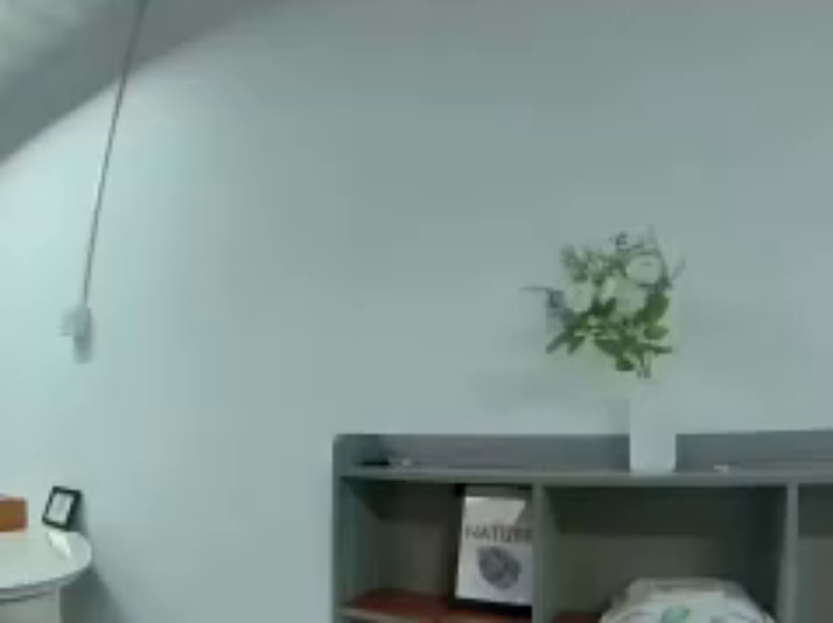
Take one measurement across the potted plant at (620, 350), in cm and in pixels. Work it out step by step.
True span ≈ 16.2 cm
Edge pixels: (549, 348), (671, 352)
Span in the image = √((671 - 549)² + (352 - 348)²) = 122 px
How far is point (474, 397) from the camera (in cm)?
86.5
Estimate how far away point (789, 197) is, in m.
0.701
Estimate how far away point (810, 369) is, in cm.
66.0
